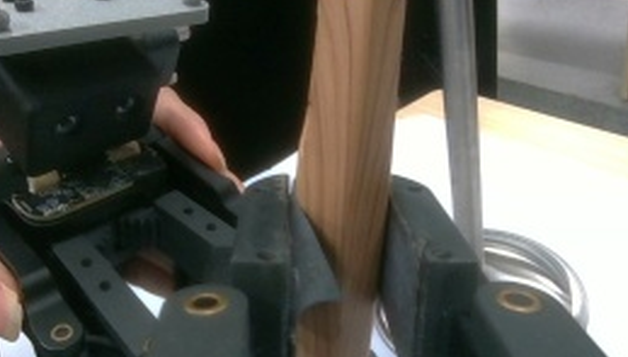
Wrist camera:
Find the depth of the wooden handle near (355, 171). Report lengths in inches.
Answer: About 3.4 inches
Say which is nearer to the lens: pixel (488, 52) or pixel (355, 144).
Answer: Pixel (355, 144)
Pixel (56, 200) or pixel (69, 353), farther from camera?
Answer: Pixel (56, 200)
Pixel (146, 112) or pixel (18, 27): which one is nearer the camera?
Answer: Pixel (18, 27)
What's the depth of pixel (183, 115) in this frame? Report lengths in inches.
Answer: About 7.5 inches
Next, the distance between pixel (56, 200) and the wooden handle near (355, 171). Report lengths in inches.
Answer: About 4.2 inches
